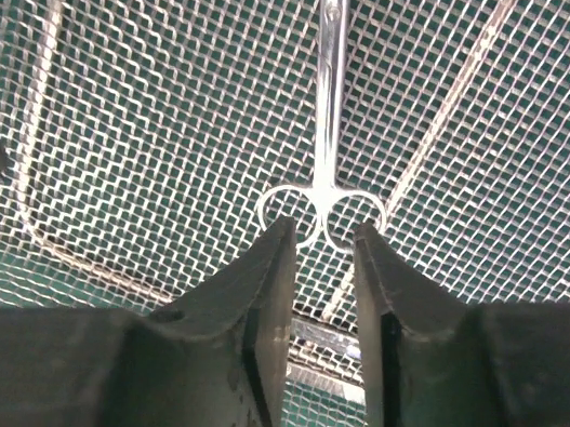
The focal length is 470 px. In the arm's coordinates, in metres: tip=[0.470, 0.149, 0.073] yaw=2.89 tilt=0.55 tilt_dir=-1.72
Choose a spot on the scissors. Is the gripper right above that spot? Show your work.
Scissors: at (326, 194)
Going straight down, the gripper lands at: (331, 179)
Gap right in the image ≈ -0.002 m
Gap up in the image ≈ -0.007 m
Image right, in the arm's axes = (cos(yaw), sin(yaw)) = (cos(2.89), sin(2.89)) = (-0.969, 0.249)
Image up, in the arm's axes = (-sin(yaw), cos(yaw)) = (-0.249, -0.969)
Move = gap right × image right + gap up × image up = -0.002 × (-0.969, 0.249) + (-0.007) × (-0.249, -0.969) = (0.004, 0.006) m
Target = tip + move = (0.470, 0.149) + (0.004, 0.006) = (0.474, 0.155) m
Distance to move = √(0.004² + 0.006²) = 0.007 m
Lined up (within 0.02 m)? 0.007 < 0.02, so yes
